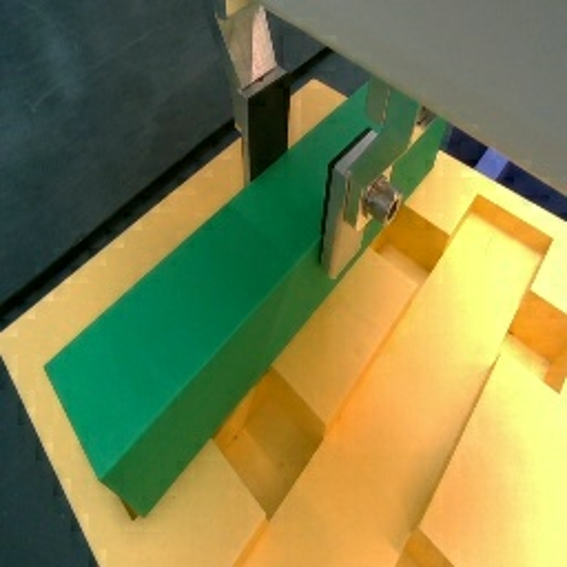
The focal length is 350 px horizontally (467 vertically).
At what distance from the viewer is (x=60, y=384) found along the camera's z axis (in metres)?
0.102

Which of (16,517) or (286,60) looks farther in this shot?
(286,60)

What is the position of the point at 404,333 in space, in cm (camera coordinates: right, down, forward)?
(6.0, 1.7, 16.3)

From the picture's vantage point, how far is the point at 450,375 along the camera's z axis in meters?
0.152

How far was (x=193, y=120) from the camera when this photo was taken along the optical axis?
298mm

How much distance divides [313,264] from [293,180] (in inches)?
1.17

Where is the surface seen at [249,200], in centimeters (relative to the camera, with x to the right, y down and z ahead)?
(-1.1, -2.6, 13.9)

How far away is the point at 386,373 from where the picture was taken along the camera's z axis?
0.154 meters

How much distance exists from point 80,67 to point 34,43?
1.12 inches

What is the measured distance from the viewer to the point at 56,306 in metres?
0.164

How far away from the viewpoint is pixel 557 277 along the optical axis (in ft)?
0.536

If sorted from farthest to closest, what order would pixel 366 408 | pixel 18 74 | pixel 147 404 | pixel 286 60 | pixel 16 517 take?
pixel 286 60 > pixel 18 74 > pixel 16 517 > pixel 366 408 > pixel 147 404

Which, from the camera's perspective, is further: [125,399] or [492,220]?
[492,220]

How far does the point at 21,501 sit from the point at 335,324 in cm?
17.2

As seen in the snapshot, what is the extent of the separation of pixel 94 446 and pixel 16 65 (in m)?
0.237

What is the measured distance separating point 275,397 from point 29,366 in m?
0.109

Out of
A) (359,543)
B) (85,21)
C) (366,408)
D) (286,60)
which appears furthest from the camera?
(286,60)

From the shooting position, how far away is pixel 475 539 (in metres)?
0.114

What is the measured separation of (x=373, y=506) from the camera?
0.422 ft

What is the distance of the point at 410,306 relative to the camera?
0.556ft

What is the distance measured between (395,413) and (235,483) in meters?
0.069

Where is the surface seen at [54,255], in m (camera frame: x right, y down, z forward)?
(-0.157, -0.016, 0.243)

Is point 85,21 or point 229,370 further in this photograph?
point 85,21
